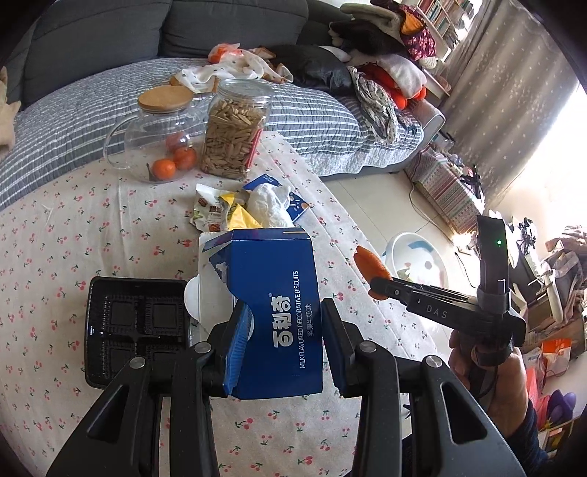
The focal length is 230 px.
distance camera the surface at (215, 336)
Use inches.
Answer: I'd estimate 3.2 in.
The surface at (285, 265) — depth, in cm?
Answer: It's 11.5 cm away.
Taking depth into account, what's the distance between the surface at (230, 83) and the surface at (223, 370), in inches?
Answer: About 13.1 in.
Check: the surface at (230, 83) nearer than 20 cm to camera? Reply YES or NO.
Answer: NO
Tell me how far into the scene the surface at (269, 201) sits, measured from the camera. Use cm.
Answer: Roughly 28.7 cm from the viewpoint.
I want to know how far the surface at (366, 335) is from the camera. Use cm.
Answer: Around 27.5 cm.
